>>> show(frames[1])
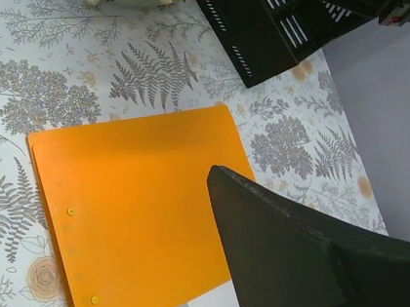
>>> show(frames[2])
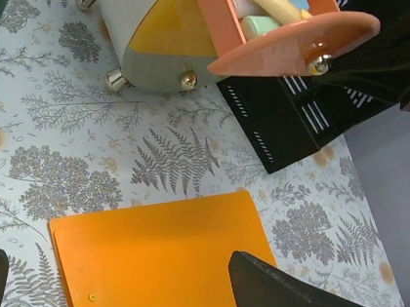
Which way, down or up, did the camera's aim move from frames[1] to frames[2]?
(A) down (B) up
(B) up

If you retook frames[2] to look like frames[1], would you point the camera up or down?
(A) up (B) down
(B) down

